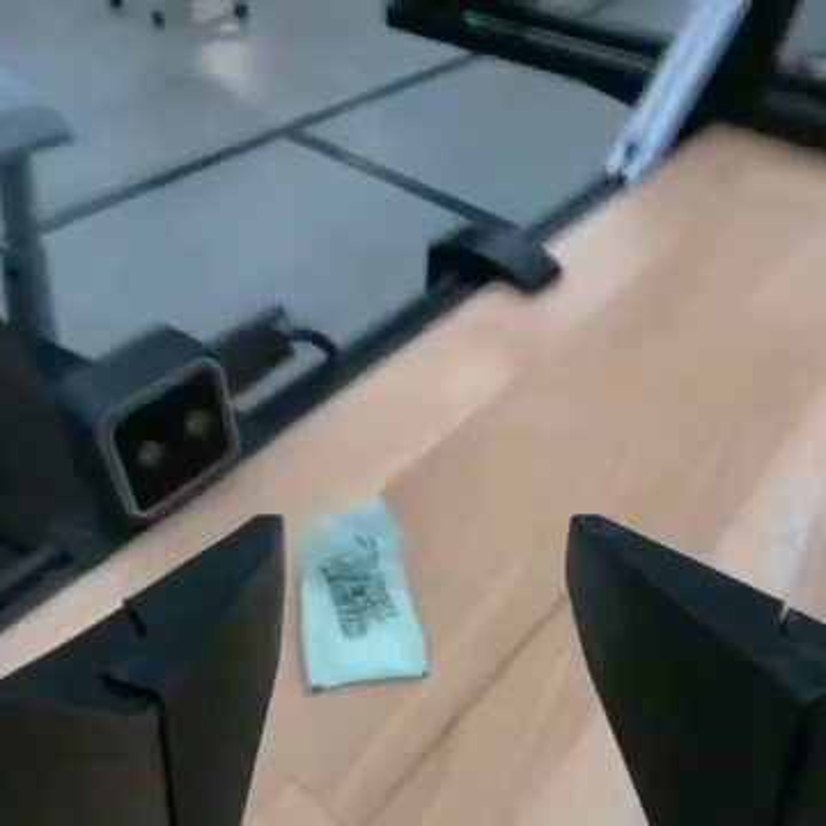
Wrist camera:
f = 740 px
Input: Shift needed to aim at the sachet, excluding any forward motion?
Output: Translate 10 mm to the left and 69 mm down.
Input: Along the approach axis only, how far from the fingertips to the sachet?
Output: 86 mm or so.
